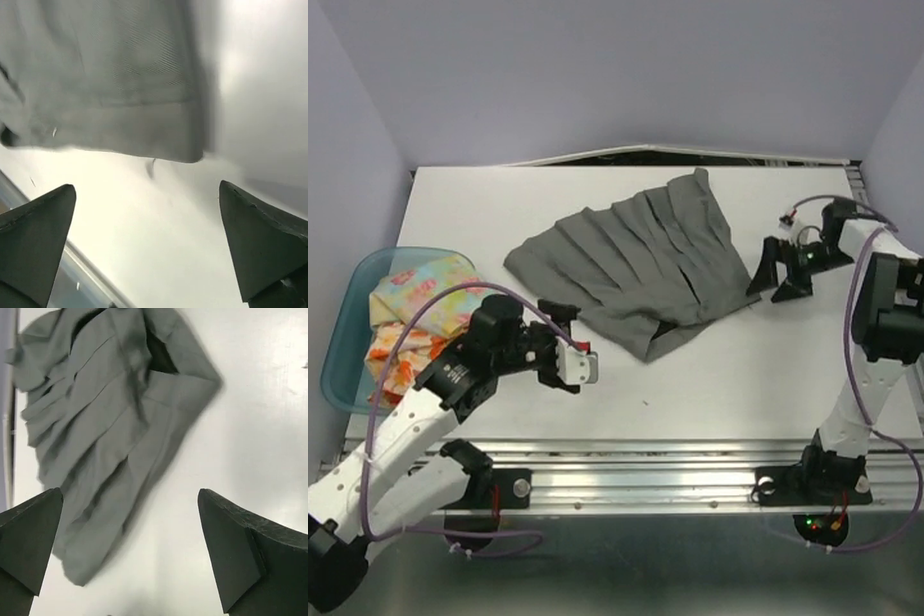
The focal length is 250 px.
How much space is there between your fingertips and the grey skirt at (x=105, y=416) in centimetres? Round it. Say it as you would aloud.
twenty-four centimetres
